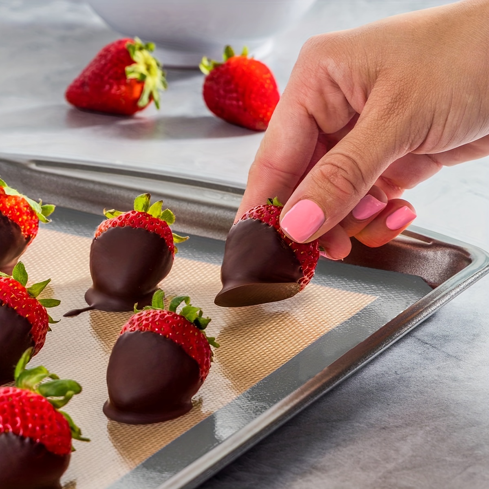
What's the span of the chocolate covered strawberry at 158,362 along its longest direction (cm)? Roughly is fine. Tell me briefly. About 5 cm.
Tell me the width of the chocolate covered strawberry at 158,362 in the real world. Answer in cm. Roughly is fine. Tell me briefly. Looks like 3 cm.
